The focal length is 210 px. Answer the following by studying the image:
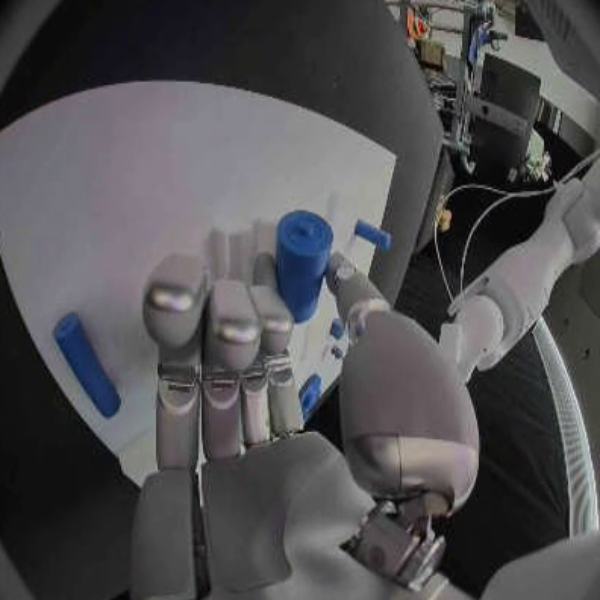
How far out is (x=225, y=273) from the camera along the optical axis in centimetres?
13.0

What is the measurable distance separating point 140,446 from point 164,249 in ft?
0.41

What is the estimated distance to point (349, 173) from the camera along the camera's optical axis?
0.615ft

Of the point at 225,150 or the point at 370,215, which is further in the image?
the point at 370,215

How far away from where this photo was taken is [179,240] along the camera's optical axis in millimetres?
99

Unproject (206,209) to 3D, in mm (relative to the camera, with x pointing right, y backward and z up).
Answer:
(-52, -104, 41)

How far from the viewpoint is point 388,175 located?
0.854 feet

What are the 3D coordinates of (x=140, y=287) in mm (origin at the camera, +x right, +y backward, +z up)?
(-85, -90, 7)

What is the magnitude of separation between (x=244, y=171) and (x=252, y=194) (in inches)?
0.52

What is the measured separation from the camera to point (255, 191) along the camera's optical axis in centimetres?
12.3

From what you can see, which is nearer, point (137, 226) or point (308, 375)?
point (137, 226)

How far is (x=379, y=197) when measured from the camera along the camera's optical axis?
26.4 cm

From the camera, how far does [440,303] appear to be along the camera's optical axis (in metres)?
1.80

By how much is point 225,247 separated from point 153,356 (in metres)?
0.07

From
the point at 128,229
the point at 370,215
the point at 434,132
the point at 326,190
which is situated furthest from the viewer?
the point at 434,132

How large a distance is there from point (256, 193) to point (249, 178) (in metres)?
0.01

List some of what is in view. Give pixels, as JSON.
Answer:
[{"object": "upright blue cylinder", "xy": [303, 258]}]

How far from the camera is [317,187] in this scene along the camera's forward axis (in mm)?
163
